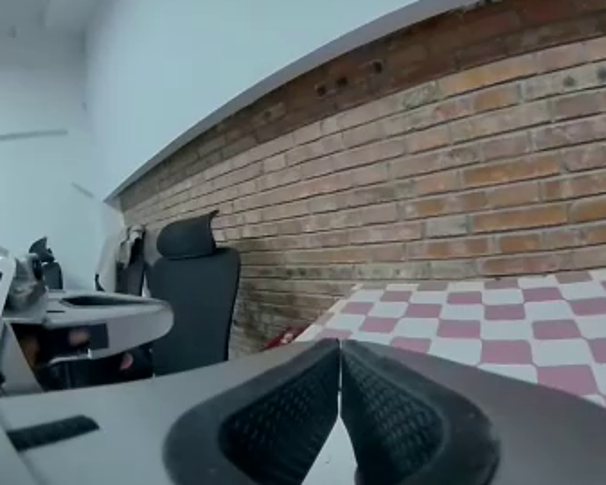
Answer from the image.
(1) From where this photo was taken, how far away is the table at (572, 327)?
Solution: Estimated at 34 cm.
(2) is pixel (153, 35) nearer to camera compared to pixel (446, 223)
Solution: No
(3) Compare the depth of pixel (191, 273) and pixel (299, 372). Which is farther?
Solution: The farther one is pixel (191, 273).
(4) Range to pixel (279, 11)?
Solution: About 61 cm from the camera.
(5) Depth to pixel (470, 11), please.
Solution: The depth is 43 cm.
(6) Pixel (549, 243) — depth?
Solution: 49 cm from the camera.
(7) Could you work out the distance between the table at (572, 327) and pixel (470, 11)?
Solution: They're about 72 cm apart.
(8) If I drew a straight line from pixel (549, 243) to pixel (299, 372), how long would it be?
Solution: Close to 71 cm.
